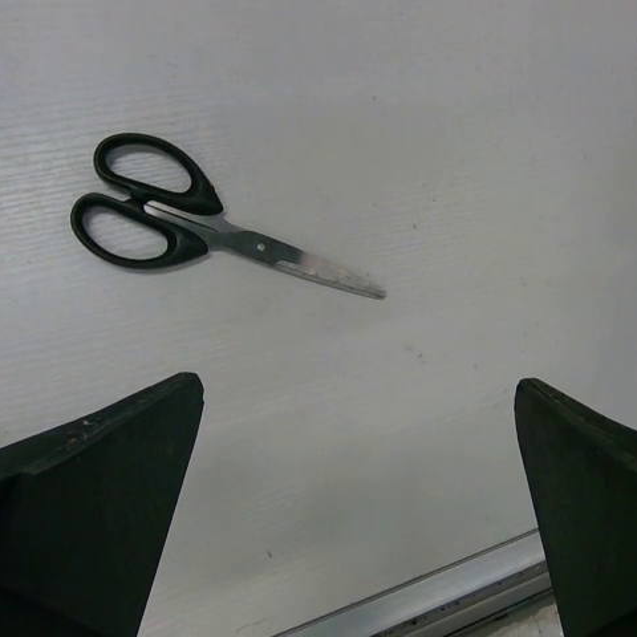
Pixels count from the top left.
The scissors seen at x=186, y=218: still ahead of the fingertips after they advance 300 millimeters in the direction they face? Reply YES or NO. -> NO
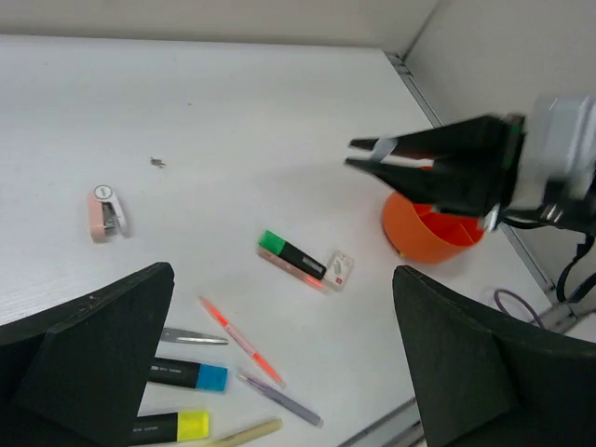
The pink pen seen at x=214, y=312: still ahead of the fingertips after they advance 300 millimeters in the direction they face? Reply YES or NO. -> NO
